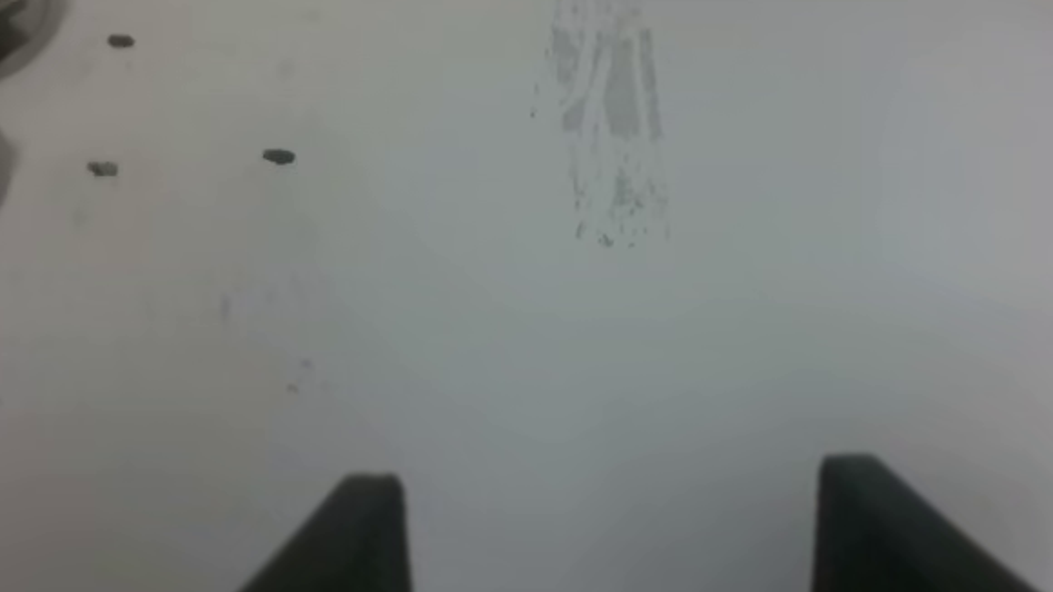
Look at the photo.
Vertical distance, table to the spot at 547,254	0.0 centimeters
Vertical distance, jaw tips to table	24.0 centimeters
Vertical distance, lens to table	35.6 centimeters
